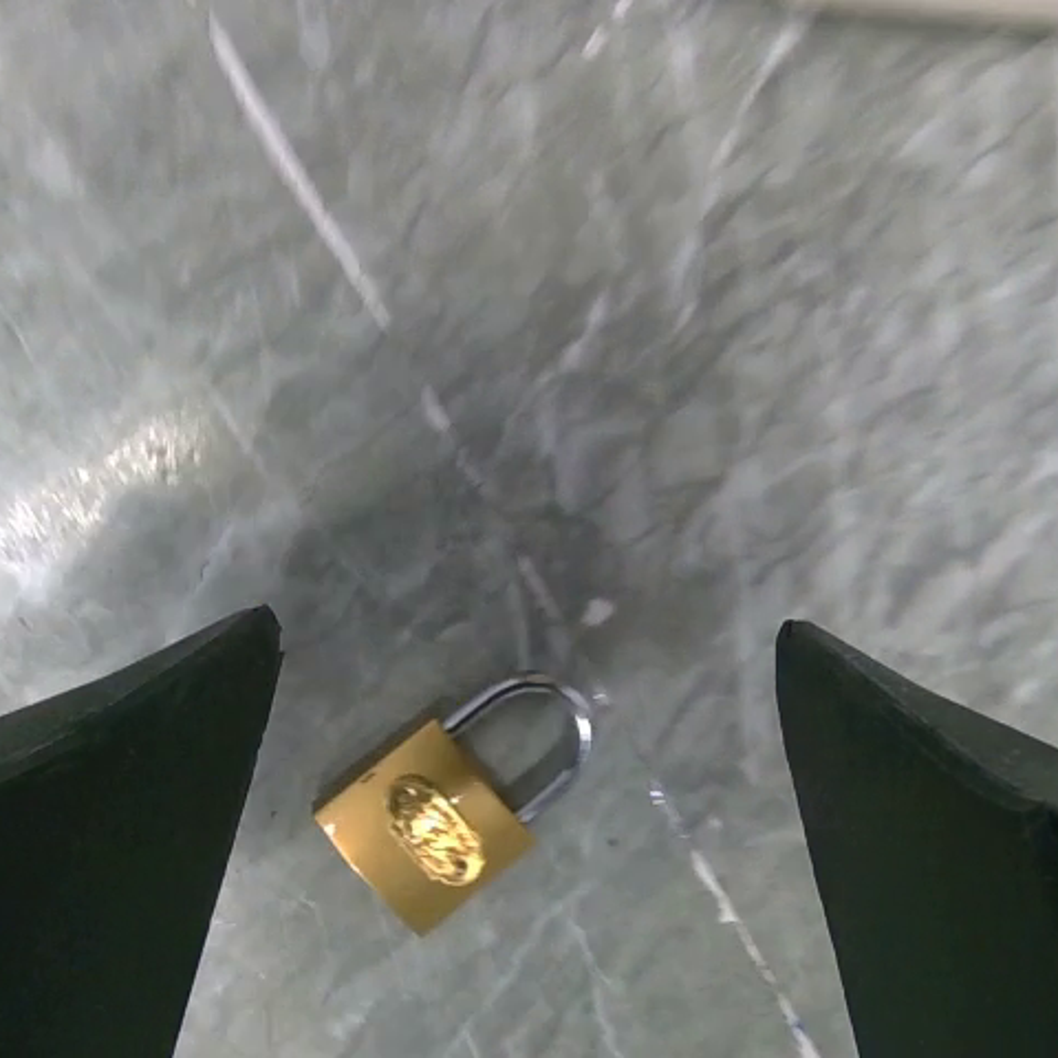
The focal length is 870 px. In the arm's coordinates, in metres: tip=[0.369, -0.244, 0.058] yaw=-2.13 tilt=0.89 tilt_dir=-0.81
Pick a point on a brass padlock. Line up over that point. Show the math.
Brass padlock: at (417, 825)
Where the gripper would land: (482, 611)
Error right in the picture: about -0.015 m
Error up in the picture: about -0.042 m
Picture right, in the arm's axes = (cos(yaw), sin(yaw)) = (cos(-2.13), sin(-2.13)) = (-0.531, -0.848)
Picture up, in the arm's axes = (-sin(yaw), cos(yaw)) = (0.848, -0.531)
Move = error right * picture right + error up * picture up = -0.015 * (-0.531, -0.848) + (-0.042) * (0.848, -0.531) = (-0.028, 0.035) m
Goal = tip + move = (0.369, -0.244) + (-0.028, 0.035) = (0.341, -0.209) m
Length of the move = sqrt((-0.028)^2 + 0.035^2) = 0.045 m
Lined up to begin with (within 0.02 m)? 0.045 >= 0.02, so no
